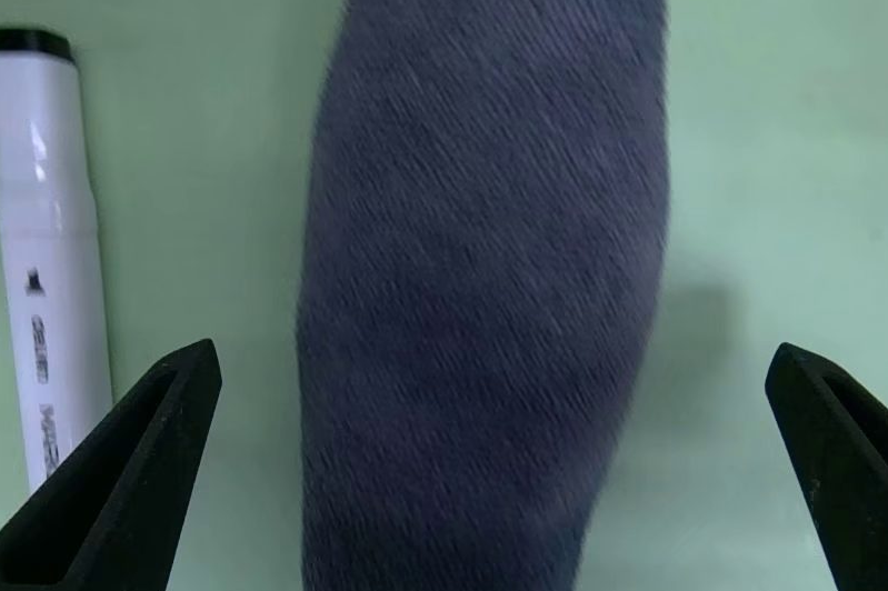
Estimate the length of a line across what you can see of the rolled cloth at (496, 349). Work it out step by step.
Real span ≈ 5.5 cm
Edges: (296, 333), (641, 362)
Span in the image = √((641 − 296)² + (362 − 333)²) = 346 px
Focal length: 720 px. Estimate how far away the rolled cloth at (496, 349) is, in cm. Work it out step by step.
Distance = focal length × real span ÷ span in the image = 720 × 5.5 ÷ 346 = 11.4 cm
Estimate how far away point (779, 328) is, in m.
0.144
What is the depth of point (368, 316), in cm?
10.8
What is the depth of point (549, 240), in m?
0.100
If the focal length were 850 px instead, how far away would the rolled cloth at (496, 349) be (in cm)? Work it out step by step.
Distance = focal length × real span ÷ span in the image = 850 × 5.5 ÷ 346 = 13.5 cm
